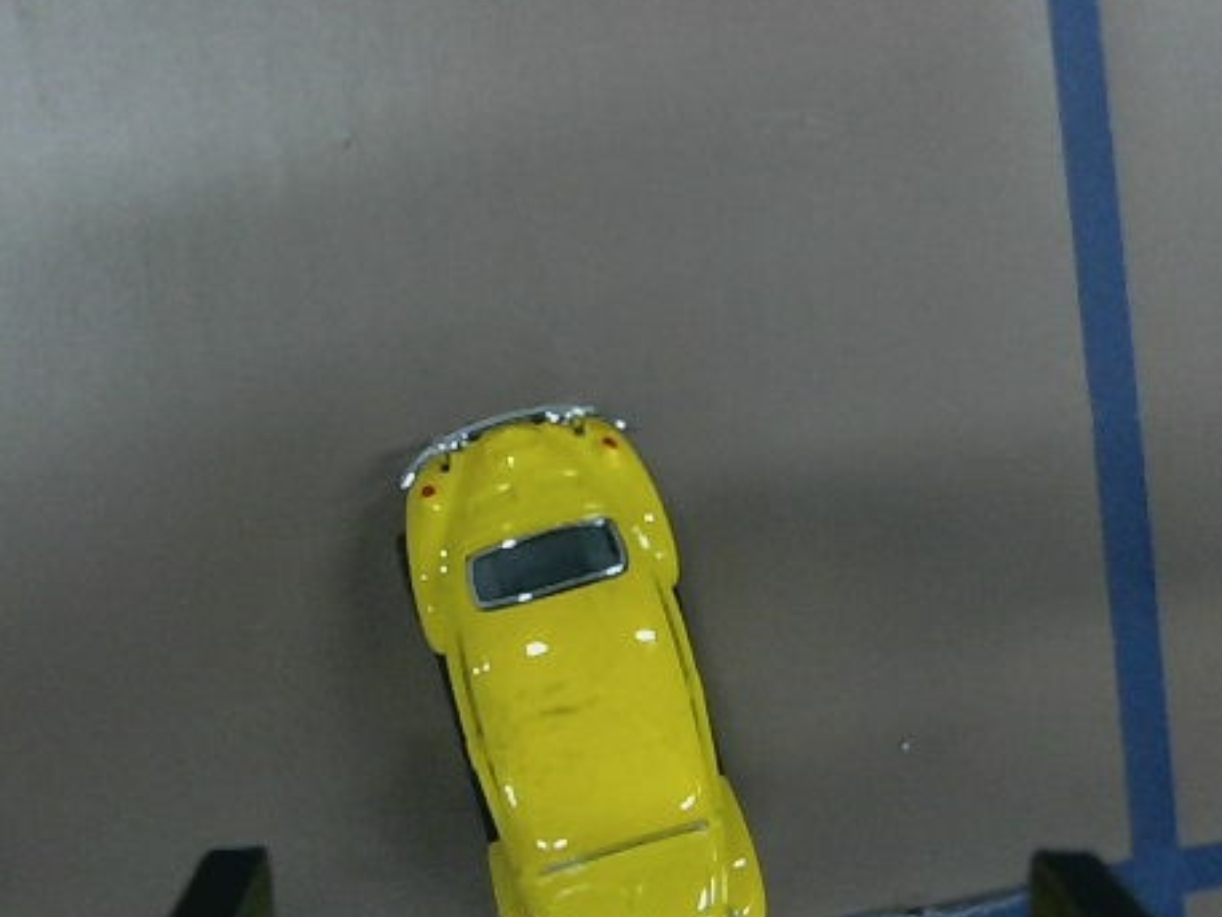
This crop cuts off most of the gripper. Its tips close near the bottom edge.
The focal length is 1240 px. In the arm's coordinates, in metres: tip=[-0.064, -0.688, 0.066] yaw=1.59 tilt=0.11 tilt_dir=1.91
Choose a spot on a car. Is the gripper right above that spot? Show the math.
Car: pixel (578, 701)
Spot straight below the gripper: (593, 770)
Gap right in the image ≈ -0.002 m
Gap up in the image ≈ 0.012 m
Image right, in the arm's axes = (cos(yaw), sin(yaw)) = (cos(1.59), sin(1.59)) = (-0.019, 1.000)
Image up, in the arm's axes = (-sin(yaw), cos(yaw)) = (-1.000, -0.019)
Move = gap right × image right + gap up × image up = -0.002 × (-0.019, 1.000) + 0.012 × (-1.000, -0.019) = (-0.012, -0.002) m
New position = tip + move = (-0.064, -0.688) + (-0.012, -0.002) = (-0.076, -0.690) m
Distance to move = √((-0.012)² + (-0.002)²) = 0.012 m
Lined up (within 0.02 m)? 0.012 < 0.02, so yes
